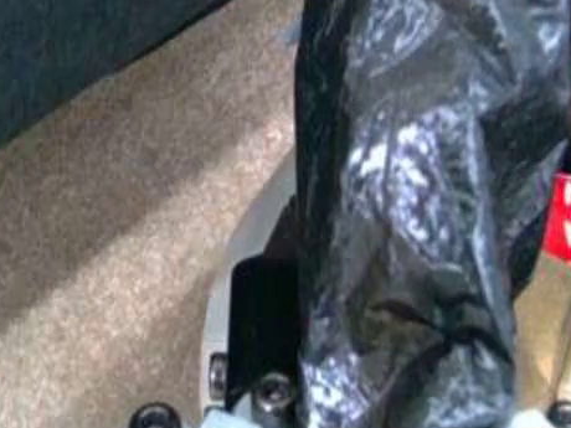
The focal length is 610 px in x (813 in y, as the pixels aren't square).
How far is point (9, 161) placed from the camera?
0.38m

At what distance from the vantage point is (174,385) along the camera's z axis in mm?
374

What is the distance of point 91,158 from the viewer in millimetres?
401

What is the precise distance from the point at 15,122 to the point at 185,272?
0.719ft

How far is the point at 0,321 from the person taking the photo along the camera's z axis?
1.161 feet

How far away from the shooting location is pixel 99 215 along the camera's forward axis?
1.286 ft

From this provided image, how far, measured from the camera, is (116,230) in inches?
15.43

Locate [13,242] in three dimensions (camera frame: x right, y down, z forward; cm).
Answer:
(-17.2, 1.4, 37.0)

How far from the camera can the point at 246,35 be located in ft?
1.53

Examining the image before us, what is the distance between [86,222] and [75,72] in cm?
21.1

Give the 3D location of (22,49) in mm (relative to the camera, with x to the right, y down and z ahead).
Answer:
(-73, -34, 164)

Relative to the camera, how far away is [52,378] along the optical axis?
1.160 feet

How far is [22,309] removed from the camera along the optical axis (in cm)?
36.0

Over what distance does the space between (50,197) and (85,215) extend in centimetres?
2.4

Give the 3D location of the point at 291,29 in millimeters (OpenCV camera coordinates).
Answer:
(3, -109, 483)
